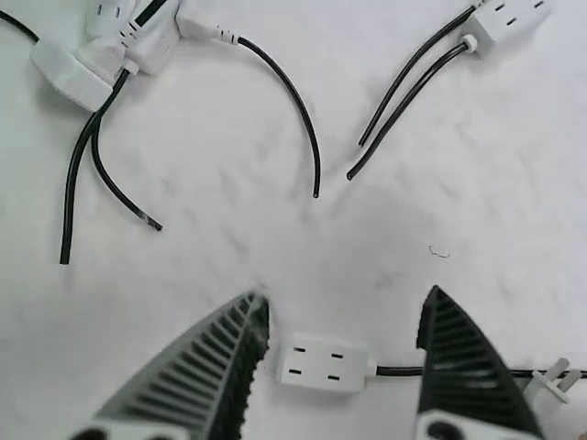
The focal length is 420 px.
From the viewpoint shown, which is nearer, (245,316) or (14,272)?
(245,316)

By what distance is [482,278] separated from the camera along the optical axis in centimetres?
24.8

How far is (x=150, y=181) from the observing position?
0.24 meters

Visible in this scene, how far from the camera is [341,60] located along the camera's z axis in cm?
25.1

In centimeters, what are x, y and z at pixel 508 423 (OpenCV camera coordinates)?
(4.2, 3.9, 7.7)

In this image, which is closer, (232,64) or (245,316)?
(245,316)

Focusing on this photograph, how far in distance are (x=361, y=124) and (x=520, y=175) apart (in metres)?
0.10

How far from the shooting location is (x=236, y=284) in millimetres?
244

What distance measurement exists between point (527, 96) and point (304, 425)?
0.24 meters

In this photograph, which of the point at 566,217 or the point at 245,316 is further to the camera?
the point at 566,217

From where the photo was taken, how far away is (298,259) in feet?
0.81

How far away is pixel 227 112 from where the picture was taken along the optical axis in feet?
0.81

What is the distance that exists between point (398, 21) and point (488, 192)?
0.12 metres

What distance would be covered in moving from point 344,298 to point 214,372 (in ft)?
0.53

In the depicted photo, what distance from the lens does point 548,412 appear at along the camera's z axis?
24.6 centimetres

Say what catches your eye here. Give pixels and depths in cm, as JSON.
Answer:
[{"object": "white socket block", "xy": [323, 362], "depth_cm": 24.4}, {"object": "loose two-prong plug", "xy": [548, 393], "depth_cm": 24.6}]

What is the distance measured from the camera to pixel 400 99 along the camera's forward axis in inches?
9.87

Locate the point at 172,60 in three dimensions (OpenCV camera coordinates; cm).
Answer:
(-6.6, -9.1, 24.8)
